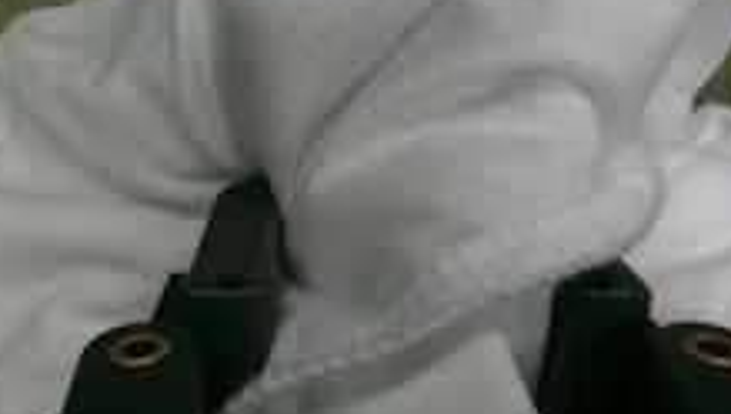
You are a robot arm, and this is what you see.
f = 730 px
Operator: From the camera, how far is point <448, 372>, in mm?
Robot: It's 73 mm away.
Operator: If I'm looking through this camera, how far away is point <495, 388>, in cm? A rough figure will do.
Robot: I'd say 7 cm.
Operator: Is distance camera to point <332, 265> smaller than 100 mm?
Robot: yes
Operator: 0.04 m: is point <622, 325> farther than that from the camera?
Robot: yes
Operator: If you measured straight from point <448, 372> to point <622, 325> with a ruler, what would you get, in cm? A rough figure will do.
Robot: I get 2 cm.
